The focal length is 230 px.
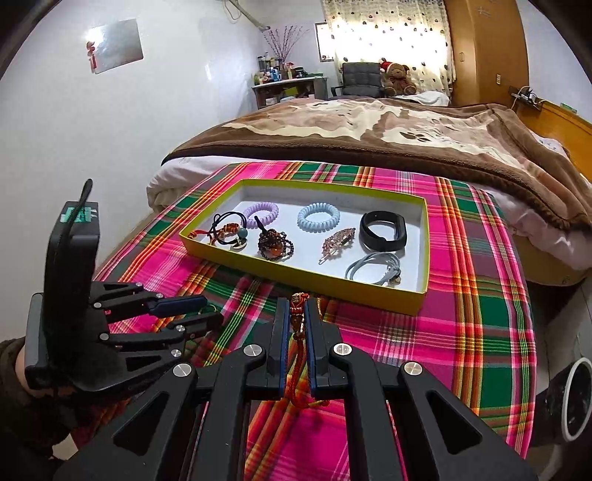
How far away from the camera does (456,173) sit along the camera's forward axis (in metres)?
0.398

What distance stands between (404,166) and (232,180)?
1.251 ft

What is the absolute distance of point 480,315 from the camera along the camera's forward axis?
0.503 feet

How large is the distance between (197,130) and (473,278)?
1978 mm

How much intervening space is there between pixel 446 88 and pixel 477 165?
7.170ft

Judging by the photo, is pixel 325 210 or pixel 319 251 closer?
pixel 319 251

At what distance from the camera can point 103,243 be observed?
3.382 ft

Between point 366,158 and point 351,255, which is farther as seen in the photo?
point 366,158

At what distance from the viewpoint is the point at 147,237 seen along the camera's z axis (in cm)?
32.9

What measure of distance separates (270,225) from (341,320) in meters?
0.160

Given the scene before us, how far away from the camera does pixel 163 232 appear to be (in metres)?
0.331

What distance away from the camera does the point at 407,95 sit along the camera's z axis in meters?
1.710

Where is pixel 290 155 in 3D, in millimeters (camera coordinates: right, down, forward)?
(-10, -246, 571)

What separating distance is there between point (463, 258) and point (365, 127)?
813mm

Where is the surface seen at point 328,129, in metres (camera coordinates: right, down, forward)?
(0.131, -0.460, 0.793)

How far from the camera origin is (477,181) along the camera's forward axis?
1.237ft

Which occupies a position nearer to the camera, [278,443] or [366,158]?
[278,443]

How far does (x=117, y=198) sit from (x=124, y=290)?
1.368 m

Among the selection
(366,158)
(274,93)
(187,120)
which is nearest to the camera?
(366,158)

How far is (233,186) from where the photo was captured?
340mm

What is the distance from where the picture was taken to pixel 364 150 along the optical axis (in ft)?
1.630

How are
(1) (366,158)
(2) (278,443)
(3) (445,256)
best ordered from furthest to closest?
(1) (366,158) > (3) (445,256) > (2) (278,443)

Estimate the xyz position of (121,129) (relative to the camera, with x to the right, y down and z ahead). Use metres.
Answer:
(-1.086, -0.744, 0.968)
